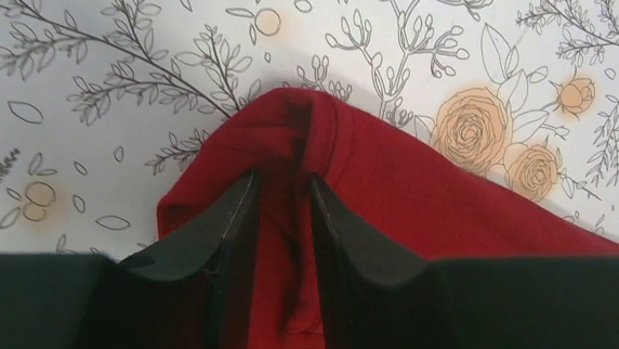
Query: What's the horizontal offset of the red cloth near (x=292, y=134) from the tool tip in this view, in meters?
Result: 0.004 right
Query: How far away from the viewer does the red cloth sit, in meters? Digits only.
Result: 0.145
